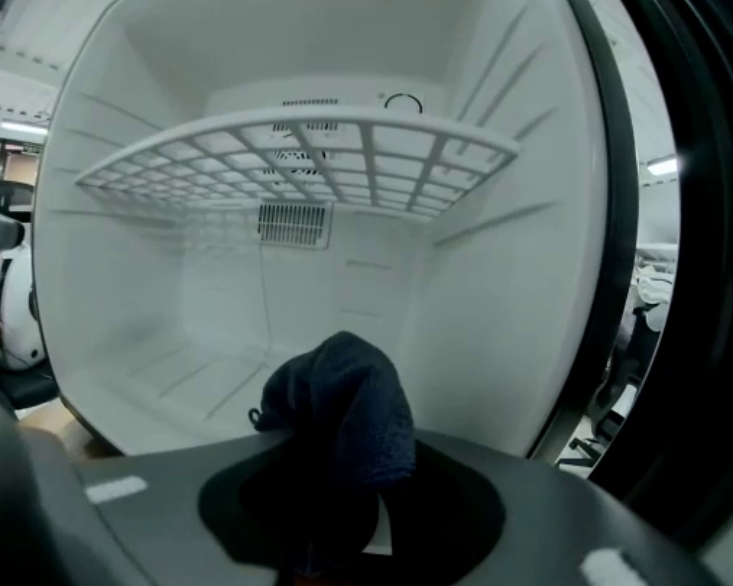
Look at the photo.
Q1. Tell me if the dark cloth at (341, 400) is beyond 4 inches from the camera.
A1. No.

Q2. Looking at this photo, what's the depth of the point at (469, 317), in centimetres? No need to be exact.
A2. 12 centimetres.

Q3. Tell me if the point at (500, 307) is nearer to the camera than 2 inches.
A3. No.

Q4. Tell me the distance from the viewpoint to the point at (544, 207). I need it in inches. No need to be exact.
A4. 3 inches.

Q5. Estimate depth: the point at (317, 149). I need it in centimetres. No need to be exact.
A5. 12 centimetres.

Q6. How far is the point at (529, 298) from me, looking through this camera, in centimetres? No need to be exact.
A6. 8 centimetres.

